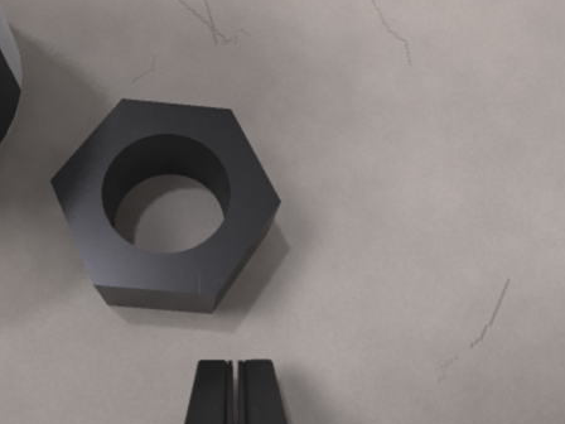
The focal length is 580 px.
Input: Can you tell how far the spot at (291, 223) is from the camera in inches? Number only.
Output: 5.2
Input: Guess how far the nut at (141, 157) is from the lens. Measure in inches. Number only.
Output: 4.7
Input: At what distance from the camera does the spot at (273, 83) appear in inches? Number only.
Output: 5.7
